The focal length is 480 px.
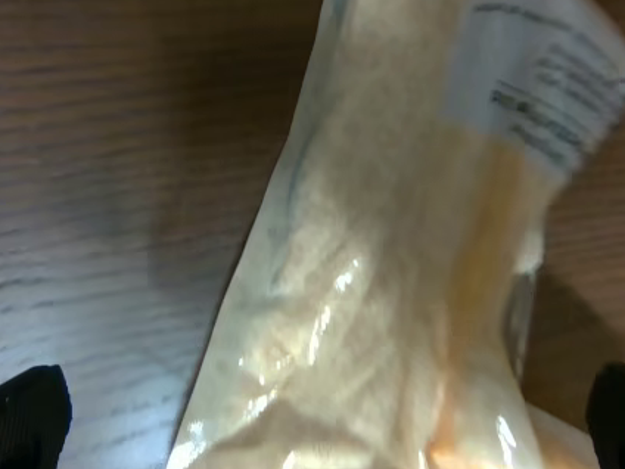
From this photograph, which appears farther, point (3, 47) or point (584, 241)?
point (584, 241)

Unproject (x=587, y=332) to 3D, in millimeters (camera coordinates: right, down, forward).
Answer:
(96, 34, 162)

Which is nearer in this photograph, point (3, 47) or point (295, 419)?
point (3, 47)

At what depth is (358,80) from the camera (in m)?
0.13

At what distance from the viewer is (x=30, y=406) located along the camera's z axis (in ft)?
0.28

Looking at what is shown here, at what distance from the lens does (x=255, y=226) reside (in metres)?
0.14

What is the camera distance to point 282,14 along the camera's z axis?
0.13 metres

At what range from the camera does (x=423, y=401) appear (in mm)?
144

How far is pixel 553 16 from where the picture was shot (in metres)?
0.14

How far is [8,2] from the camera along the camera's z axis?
116 mm

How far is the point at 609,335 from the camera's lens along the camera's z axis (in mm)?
164

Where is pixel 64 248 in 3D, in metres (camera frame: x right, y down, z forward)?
(-0.066, 0.004, 0.130)

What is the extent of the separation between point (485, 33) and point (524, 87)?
0.065 feet

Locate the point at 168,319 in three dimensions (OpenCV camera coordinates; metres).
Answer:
(-0.041, 0.024, 0.139)

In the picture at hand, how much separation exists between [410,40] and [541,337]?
4.18 inches

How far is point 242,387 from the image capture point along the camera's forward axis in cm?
14.1

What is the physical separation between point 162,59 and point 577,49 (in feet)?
0.39

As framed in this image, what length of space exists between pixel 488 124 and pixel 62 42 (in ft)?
0.38

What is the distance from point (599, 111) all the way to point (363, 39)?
0.258 feet

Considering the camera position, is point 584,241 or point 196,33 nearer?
point 196,33

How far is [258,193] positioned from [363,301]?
0.04 m
